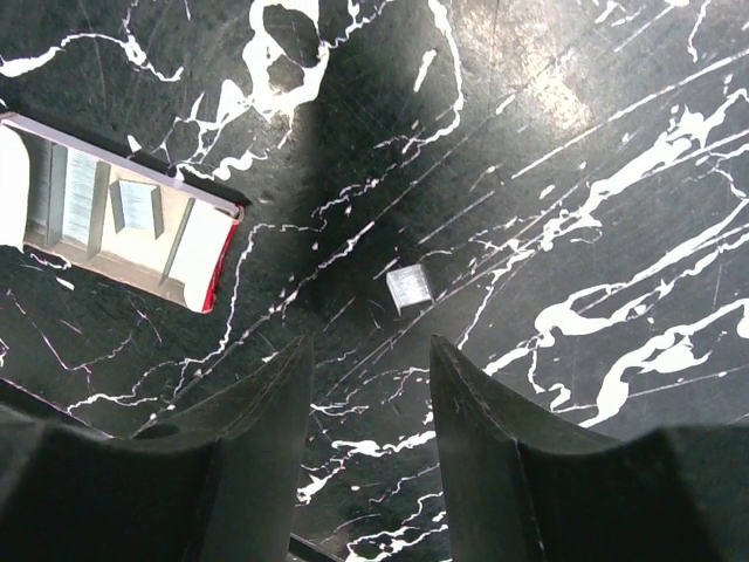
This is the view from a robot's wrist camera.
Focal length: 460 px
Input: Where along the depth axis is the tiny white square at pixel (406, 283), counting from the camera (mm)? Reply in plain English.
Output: In this image, the depth of the tiny white square at pixel (406, 283) is roughly 159 mm.
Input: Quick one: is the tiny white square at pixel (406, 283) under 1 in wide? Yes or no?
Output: Yes
